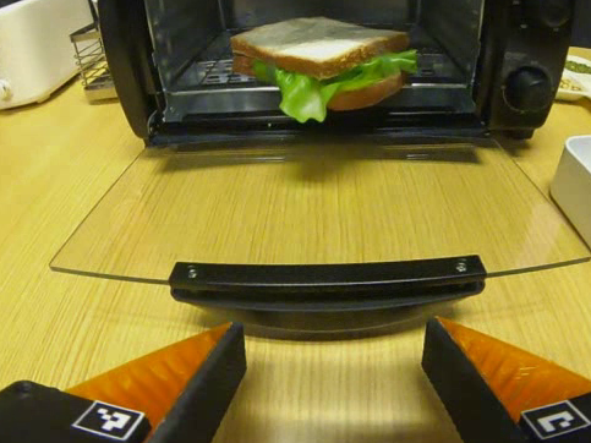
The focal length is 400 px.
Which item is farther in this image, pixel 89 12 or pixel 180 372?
pixel 89 12

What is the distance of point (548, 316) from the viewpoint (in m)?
0.166

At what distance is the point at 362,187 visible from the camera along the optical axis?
0.255 metres

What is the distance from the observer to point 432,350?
13.8cm

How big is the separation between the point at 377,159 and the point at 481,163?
0.258ft

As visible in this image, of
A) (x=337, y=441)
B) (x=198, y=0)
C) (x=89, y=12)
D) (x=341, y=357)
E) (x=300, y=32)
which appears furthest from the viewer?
(x=89, y=12)

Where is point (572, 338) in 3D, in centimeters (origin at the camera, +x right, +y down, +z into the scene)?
(13.4, 7.4, 15.2)

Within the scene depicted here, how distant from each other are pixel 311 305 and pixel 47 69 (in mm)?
476

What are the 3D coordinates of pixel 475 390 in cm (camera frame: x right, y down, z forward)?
(5.0, 5.9, 9.6)

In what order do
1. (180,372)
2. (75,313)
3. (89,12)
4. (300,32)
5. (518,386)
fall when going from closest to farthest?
(518,386) < (180,372) < (75,313) < (300,32) < (89,12)

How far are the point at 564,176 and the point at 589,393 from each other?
174mm

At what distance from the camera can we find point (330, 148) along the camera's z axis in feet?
0.956

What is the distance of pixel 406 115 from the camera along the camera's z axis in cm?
25.8

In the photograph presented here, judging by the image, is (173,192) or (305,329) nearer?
(305,329)

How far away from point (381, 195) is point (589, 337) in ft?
0.533

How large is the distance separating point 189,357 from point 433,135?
0.227m

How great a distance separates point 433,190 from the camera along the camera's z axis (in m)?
0.246

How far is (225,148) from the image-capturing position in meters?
0.300

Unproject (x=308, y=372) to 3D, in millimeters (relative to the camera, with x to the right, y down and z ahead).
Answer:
(4, 78, 164)

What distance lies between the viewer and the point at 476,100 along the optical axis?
24.5 centimetres

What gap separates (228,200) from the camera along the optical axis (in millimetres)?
258

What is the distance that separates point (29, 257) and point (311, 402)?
21.0cm

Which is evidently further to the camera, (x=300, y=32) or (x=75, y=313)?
(x=300, y=32)
